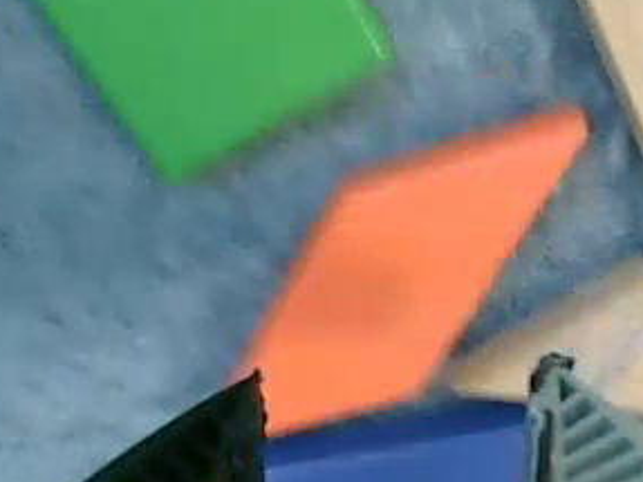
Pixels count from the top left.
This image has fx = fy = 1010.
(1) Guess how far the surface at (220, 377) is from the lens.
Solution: approx. 162 millimeters
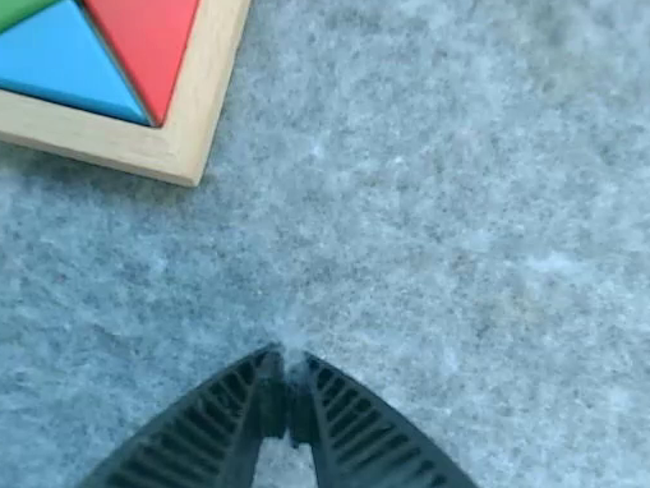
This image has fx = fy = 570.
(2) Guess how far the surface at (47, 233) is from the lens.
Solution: approx. 137 millimeters
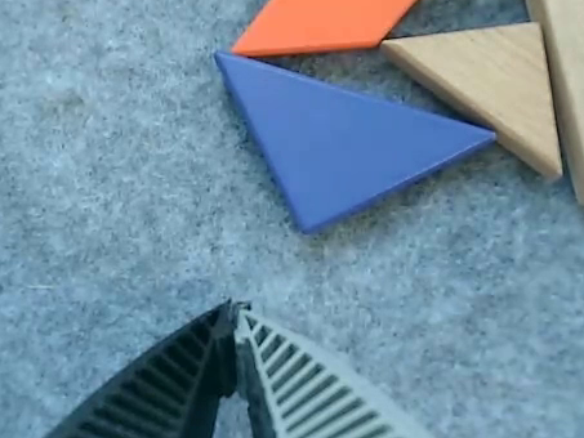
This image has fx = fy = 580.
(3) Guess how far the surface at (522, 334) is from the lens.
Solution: approx. 129 millimeters
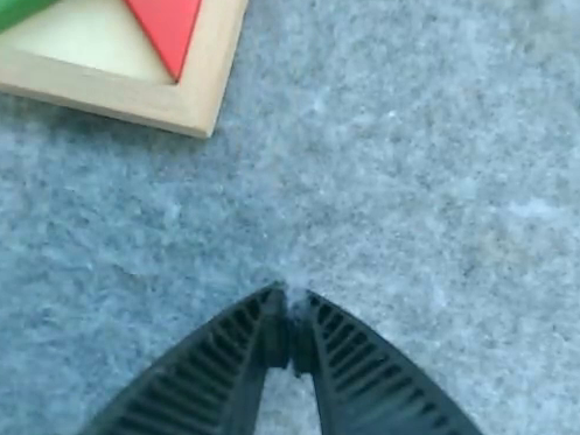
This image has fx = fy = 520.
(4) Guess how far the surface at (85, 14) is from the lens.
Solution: approx. 143 millimeters
